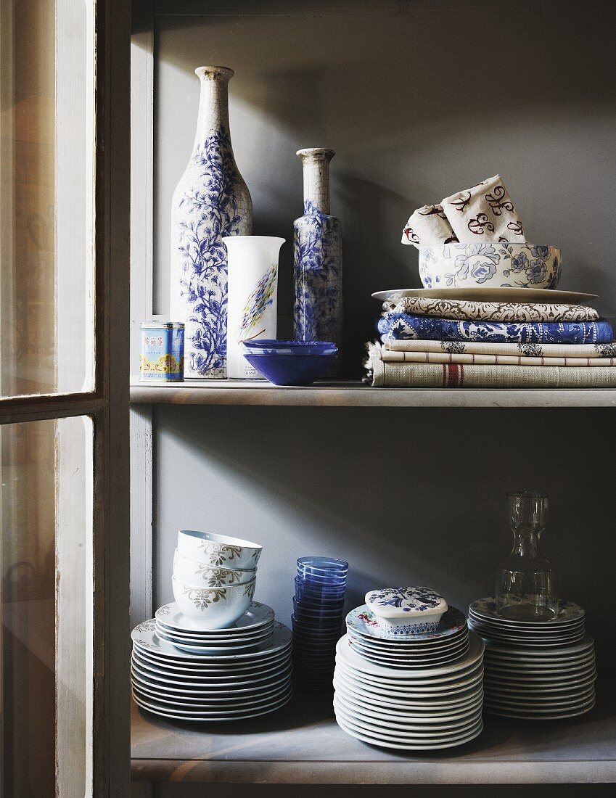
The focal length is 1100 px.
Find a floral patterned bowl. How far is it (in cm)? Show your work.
Location: (489, 265)
Edges: (419, 265), (561, 265)
Size in pixels = 561 - 419 = 142 px
Physical size ≈ 21.4 cm
Distance = focal length * physical size / size in pixels = 1100 * 21.4 / 142 = 165.8 cm
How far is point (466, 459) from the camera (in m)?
1.877
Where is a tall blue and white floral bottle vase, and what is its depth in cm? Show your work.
Location: (206, 229)
Edges: (199, 375), (215, 66)
Size in pixels = sqrt((215 - 199)^2 + (375 - 66)^2) = 309 px
Physical size ≈ 48.1 cm
Distance = focal length * physical size / size in pixels = 1100 * 48.1 / 309 = 171.2 cm
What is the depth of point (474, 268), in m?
1.661
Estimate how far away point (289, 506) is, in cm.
187.9
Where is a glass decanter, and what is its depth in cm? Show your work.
Location: (527, 564)
Edges: (527, 491), (527, 620)
Size in pixels = 620 - 491 = 129 px
Physical size ≈ 20.4 cm
Distance = focal length * physical size / size in pixels = 1100 * 20.4 / 129 = 174.0 cm
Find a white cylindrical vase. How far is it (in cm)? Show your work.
Location: (249, 296)
Edges: (241, 377), (256, 236)
Size in pixels = sqrt((256 - 241)^2 + (377 - 236)^2) = 142 px
Physical size ≈ 21.7 cm
Distance = focal length * physical size / size in pixels = 1100 * 21.7 / 142 = 168.1 cm
